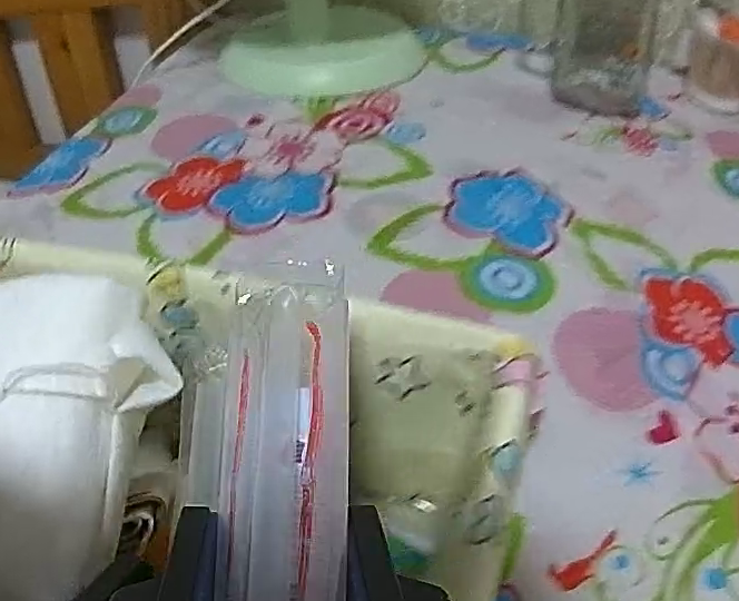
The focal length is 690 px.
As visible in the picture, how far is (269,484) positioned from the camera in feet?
0.372

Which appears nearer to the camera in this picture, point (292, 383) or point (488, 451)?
point (292, 383)

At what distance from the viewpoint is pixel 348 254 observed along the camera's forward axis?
35.5cm

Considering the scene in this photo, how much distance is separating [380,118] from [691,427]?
0.300 meters

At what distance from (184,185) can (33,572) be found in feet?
1.057

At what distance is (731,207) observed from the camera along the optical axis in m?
0.398

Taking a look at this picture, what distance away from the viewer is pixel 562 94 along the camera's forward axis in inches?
19.17

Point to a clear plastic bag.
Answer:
(282, 462)

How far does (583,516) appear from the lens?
241 millimetres

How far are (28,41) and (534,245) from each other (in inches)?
27.06

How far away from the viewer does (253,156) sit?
43.5 cm

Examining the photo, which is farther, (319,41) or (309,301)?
(319,41)

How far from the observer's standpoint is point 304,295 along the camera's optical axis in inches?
5.40

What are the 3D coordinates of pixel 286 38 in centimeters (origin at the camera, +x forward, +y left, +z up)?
(53.6, 6.3, 21.8)

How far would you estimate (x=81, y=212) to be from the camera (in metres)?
0.394

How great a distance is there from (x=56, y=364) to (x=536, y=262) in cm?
26.8

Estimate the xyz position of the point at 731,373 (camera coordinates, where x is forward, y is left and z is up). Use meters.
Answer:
(0.294, -0.174, -0.031)

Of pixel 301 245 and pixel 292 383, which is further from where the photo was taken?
pixel 301 245
